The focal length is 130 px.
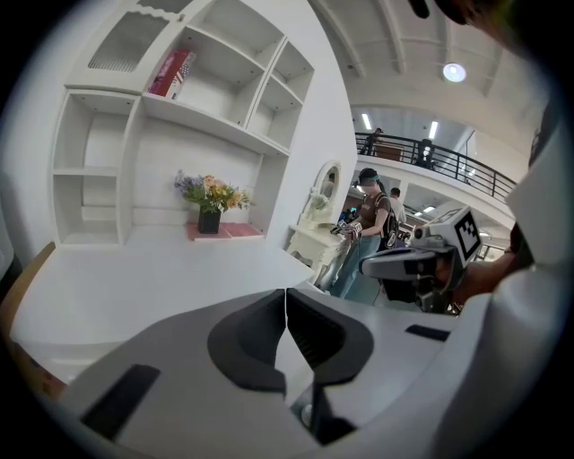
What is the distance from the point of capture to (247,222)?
943mm

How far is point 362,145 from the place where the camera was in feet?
12.77

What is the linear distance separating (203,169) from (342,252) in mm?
1564

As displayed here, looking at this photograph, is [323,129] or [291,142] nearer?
[291,142]

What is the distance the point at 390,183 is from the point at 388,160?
27.27 inches

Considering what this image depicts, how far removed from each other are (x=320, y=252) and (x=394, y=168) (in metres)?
3.87

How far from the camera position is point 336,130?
1360 millimetres

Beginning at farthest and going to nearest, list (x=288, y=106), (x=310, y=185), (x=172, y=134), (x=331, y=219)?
1. (x=331, y=219)
2. (x=310, y=185)
3. (x=288, y=106)
4. (x=172, y=134)

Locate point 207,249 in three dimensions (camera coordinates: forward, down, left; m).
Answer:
(0.511, 0.096, 0.323)

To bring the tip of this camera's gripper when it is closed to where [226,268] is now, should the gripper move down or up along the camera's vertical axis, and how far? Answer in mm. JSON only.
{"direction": "down", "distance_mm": 97}

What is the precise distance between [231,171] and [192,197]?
0.30m

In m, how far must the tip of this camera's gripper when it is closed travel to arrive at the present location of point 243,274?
0.39

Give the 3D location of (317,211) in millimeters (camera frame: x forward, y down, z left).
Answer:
(1395, -164, -339)

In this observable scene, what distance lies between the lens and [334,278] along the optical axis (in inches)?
73.80

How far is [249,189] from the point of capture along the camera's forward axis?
87.6 cm

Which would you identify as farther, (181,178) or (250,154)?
(250,154)

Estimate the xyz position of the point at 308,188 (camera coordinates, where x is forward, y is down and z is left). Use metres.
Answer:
(1.367, -0.396, -0.242)

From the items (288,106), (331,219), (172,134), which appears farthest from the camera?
(331,219)

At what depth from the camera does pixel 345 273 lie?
1463mm

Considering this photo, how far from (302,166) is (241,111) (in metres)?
0.77

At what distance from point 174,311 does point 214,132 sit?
2.365ft

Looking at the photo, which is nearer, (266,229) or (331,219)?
(266,229)

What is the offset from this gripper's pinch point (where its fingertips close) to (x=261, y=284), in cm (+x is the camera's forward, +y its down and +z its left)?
(32.2, 14.3, 9.0)

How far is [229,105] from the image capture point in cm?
55.2

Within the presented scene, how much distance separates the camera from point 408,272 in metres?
0.12

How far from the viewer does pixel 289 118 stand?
67.4cm

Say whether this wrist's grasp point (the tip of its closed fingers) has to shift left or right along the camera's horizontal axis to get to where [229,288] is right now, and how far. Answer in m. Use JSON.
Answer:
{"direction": "left", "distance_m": 0.177}
